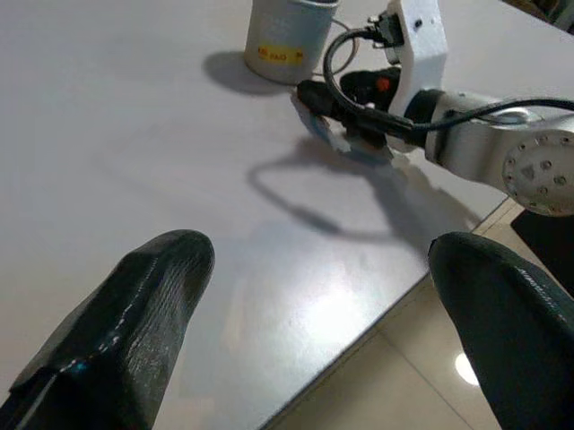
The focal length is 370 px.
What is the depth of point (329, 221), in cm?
25.1
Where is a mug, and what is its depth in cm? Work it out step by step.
Position in the image: (287, 35)
Endpoints: (246, 43), (325, 43)
Size in pixels = 325 - 246 = 79 px
Physical size ~ 7.3 cm
Depth = focal length * physical size / size in pixels = 370 * 7.3 / 79 = 34.2 cm
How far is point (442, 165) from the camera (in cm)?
27.0
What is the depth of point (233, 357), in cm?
18.1
